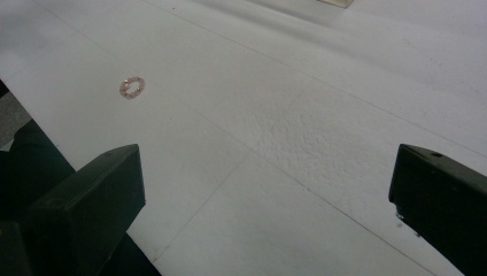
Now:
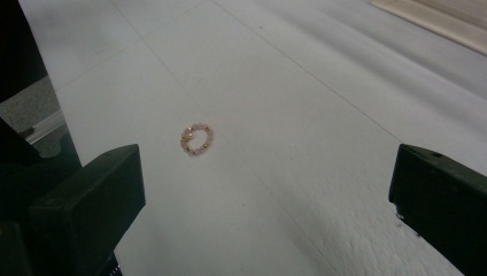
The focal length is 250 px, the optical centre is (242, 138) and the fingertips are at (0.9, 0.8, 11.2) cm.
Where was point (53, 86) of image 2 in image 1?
[1, 80]
